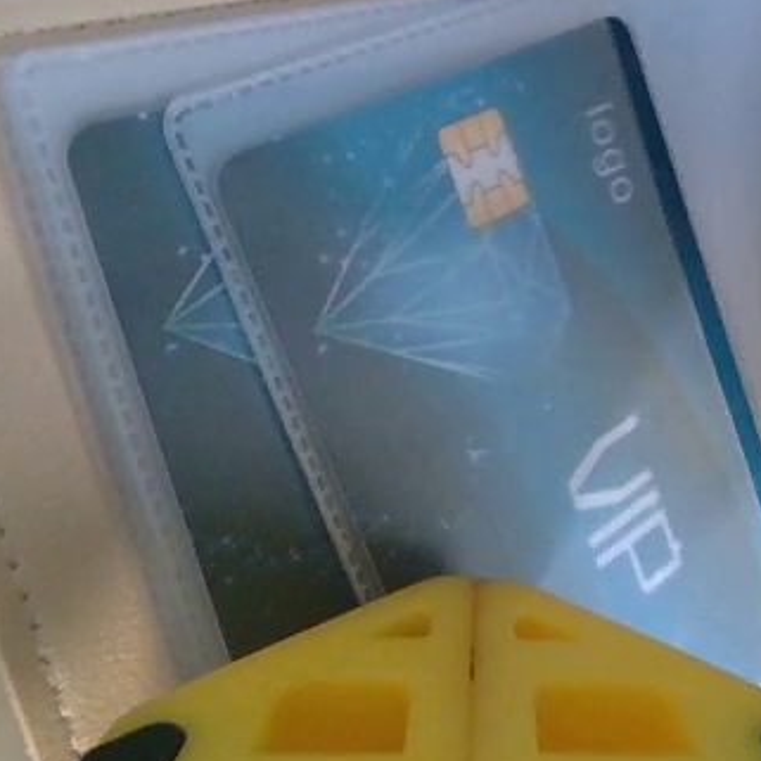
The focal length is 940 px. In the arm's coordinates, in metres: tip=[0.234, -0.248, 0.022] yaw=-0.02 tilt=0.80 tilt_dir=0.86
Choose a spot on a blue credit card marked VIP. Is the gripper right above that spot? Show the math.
Blue credit card marked VIP: at (503, 354)
Going straight down, the gripper lands at: (416, 610)
Offset right in the image ≈ 0.006 m
Offset up in the image ≈ 0.028 m
Image right, in the arm's axes = (cos(yaw), sin(yaw)) = (cos(-0.02), sin(-0.02)) = (1.000, -0.020)
Image up, in the arm's axes = (-sin(yaw), cos(yaw)) = (0.020, 1.000)
Move = offset right * image right + offset up * image up = 0.006 * (1.000, -0.020) + 0.028 * (0.020, 1.000) = (0.007, 0.028) m
Target = tip + move = (0.234, -0.248) + (0.007, 0.028) = (0.241, -0.220) m
Distance to move = sqrt(0.007^2 + 0.028^2) = 0.029 m
Lined up (within 0.02 m)? 0.029 >= 0.02, so no
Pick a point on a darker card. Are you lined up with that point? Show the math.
Darker card: at (160, 330)
Going straight down, the gripper lands at: (416, 610)
Offset right in the image ≈ -0.031 m
Offset up in the image ≈ 0.029 m
Image right, in the arm's axes = (cos(yaw), sin(yaw)) = (cos(-0.02), sin(-0.02)) = (1.000, -0.020)
Image up, in the arm's axes = (-sin(yaw), cos(yaw)) = (0.020, 1.000)
Move = offset right * image right + offset up * image up = -0.031 * (1.000, -0.020) + 0.029 * (0.020, 1.000) = (-0.030, 0.030) m
Target = tip + move = (0.234, -0.248) + (-0.030, 0.030) = (0.204, -0.218) m
Distance to move = sqrt((-0.030)^2 + 0.030^2) = 0.042 m
Lined up (within 0.02 m)? 0.042 >= 0.02, so no
